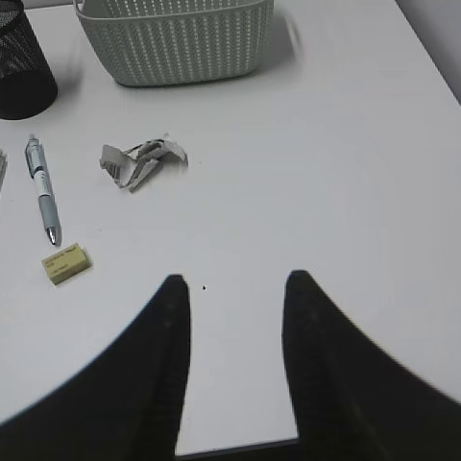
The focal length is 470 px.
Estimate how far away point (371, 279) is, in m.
0.371
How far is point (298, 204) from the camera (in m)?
0.417
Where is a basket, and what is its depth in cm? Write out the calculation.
Location: (149, 42)
Opposite edges: (90, 43), (265, 43)
Apparent size = 265 - 90 = 175 px
Actual size ≈ 17.8 cm
Distance from the camera = focal length * actual size / apparent size = 470 * 17.8 / 175 = 47.8 cm
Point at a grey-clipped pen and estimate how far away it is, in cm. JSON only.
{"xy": [36, 160], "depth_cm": 45.9}
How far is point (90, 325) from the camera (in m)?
0.358
